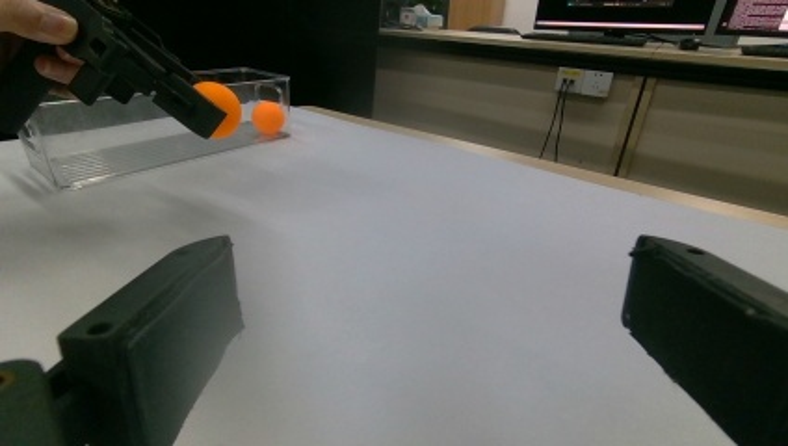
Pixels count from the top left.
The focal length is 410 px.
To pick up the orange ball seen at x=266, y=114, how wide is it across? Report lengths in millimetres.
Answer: 37 mm
